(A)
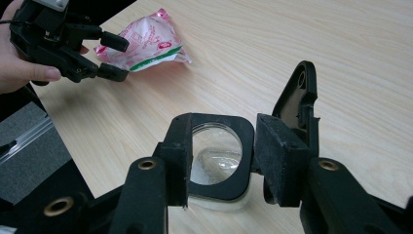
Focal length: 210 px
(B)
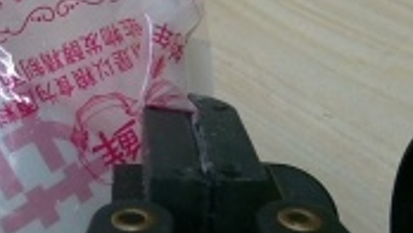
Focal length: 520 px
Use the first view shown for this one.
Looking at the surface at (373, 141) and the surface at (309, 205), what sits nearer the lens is the surface at (309, 205).
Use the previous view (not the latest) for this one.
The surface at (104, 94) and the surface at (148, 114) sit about 10.3 centimeters from each other.
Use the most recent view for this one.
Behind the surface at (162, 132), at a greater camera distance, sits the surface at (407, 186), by 2.7 centimeters.
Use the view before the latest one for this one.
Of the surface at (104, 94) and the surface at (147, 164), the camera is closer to the surface at (147, 164).
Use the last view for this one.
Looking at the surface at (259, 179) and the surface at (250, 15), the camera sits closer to the surface at (259, 179).
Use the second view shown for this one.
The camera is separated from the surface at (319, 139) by 24.3 centimeters.
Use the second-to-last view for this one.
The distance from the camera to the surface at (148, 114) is 32.1 centimeters.
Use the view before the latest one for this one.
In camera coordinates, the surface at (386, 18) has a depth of 32.8 centimeters.
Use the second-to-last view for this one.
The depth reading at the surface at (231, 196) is 15.8 centimeters.
